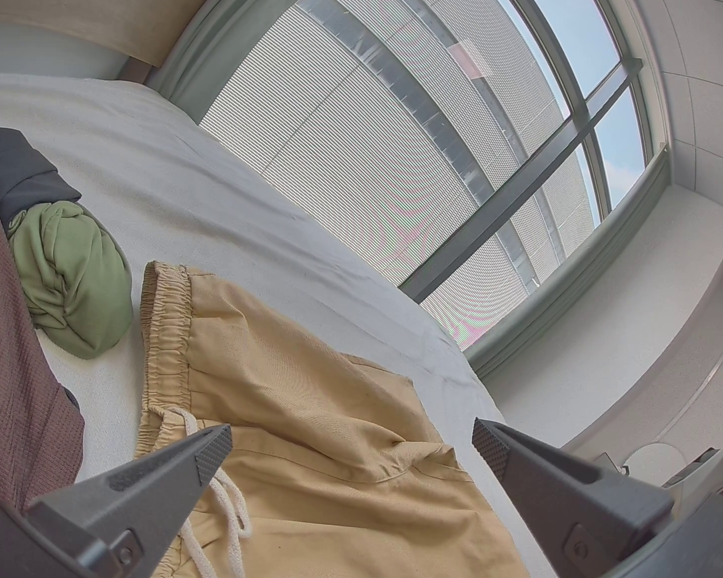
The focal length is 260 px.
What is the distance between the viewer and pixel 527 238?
4.874 feet

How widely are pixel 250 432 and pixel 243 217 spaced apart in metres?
0.440

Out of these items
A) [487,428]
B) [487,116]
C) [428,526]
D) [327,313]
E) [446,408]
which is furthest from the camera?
[487,116]

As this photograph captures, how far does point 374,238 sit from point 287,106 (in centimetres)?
76.1

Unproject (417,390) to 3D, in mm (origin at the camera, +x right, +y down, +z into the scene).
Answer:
(118, 211, 512)

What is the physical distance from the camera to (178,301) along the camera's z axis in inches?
6.40

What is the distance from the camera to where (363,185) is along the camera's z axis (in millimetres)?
1190

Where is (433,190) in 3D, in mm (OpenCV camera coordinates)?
(380, -517, 1298)

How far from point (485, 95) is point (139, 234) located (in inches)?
60.46

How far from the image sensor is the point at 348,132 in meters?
1.039

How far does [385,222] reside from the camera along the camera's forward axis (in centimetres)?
132.7

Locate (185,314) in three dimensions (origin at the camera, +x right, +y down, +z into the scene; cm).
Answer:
(-12.6, 1.8, 16.2)

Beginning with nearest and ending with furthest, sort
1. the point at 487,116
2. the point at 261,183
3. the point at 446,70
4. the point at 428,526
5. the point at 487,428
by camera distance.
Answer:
the point at 487,428 → the point at 428,526 → the point at 261,183 → the point at 446,70 → the point at 487,116

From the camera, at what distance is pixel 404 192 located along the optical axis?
4.142ft

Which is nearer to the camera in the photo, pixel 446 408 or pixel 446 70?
pixel 446 408

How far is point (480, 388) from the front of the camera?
111.0cm

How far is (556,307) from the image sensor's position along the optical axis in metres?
1.686

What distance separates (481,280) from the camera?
1.554m

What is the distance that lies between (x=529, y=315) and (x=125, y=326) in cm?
204.5

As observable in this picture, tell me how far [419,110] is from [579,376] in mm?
1995

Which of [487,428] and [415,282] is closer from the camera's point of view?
[487,428]

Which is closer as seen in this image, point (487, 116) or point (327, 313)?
point (327, 313)
